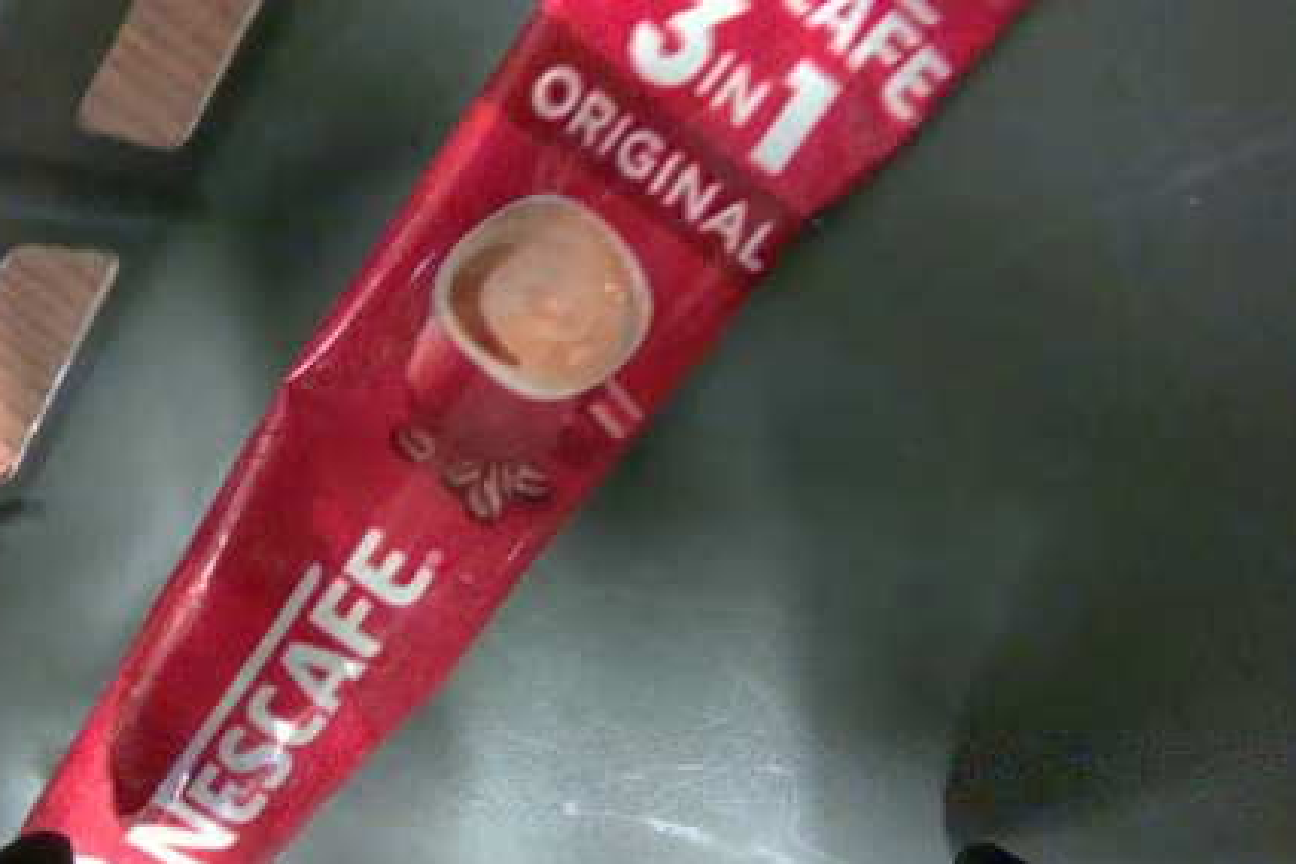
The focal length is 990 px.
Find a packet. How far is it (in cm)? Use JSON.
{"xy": [679, 120], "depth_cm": 8.3}
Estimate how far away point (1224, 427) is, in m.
0.083
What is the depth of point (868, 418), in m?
0.090
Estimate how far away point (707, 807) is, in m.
0.104
